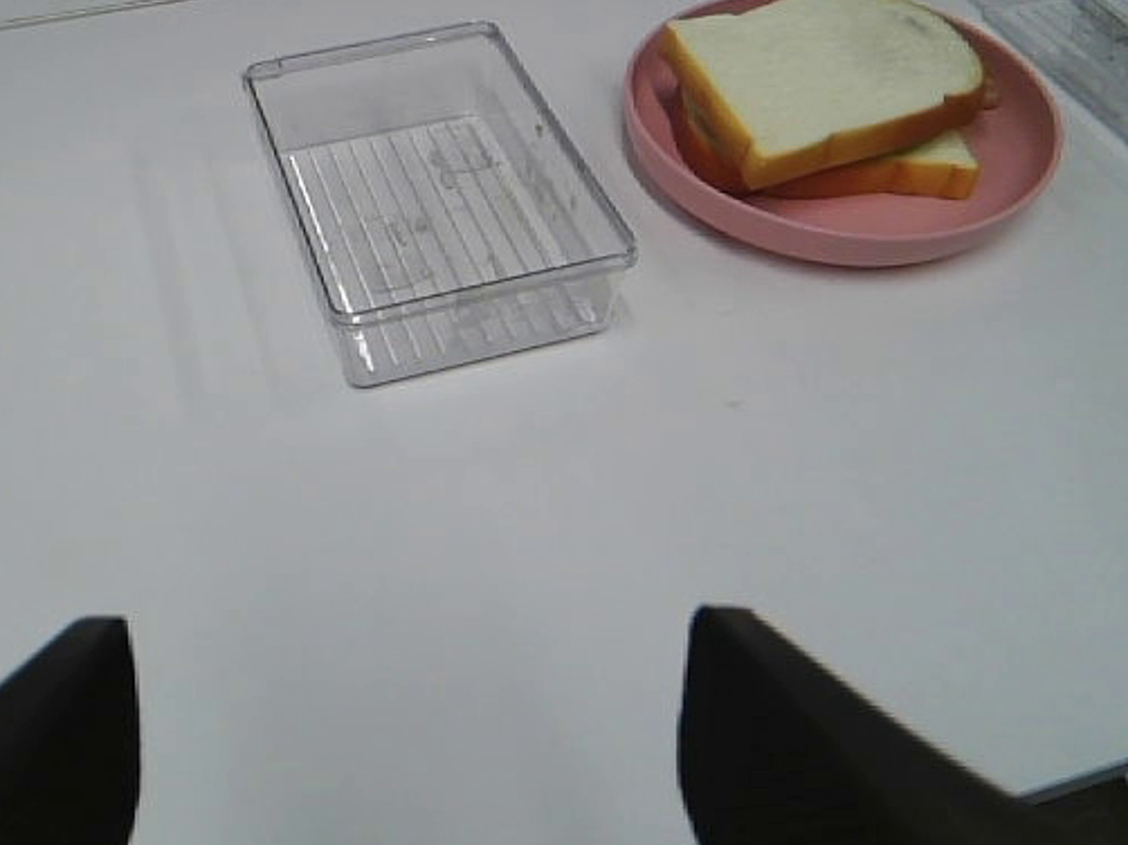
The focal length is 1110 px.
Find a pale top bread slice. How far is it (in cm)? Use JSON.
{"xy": [805, 82], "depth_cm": 53.4}
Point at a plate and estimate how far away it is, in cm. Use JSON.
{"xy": [1016, 138], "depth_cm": 55.7}
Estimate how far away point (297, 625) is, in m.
0.403
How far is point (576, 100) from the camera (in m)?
0.613
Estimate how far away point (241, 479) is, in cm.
44.7
